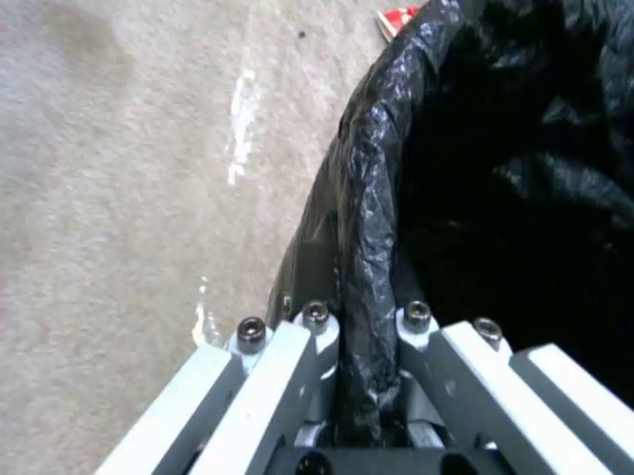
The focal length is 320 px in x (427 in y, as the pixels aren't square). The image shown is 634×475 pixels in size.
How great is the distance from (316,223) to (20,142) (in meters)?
0.333

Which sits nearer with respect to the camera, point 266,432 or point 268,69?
point 266,432

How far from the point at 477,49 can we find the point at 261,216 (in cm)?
26.8

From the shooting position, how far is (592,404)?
0.215 ft

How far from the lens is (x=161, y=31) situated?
1.253ft

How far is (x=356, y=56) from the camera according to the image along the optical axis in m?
0.497

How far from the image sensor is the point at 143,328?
0.975 ft

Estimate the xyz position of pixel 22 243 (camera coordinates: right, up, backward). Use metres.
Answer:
(-0.261, -0.005, -0.282)

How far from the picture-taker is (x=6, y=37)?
0.315 metres

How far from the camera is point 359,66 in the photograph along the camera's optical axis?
1.627 feet

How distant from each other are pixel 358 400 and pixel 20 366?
310 mm

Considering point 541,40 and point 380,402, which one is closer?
point 380,402

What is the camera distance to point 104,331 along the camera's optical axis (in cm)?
28.5

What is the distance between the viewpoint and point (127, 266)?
1.003 feet

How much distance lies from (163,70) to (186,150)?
0.263ft

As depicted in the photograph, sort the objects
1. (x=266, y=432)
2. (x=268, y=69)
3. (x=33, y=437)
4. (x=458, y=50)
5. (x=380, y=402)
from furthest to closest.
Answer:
1. (x=268, y=69)
2. (x=33, y=437)
3. (x=458, y=50)
4. (x=380, y=402)
5. (x=266, y=432)

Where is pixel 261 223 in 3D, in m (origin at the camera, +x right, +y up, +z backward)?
(-0.065, 0.011, -0.369)

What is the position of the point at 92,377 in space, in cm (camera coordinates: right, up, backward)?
(-19.3, -9.1, -27.3)

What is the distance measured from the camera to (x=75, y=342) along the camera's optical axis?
0.275m

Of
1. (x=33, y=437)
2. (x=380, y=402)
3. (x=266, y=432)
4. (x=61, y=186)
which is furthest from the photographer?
(x=61, y=186)

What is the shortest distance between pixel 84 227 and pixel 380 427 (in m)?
0.324

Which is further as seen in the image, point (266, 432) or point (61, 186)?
point (61, 186)
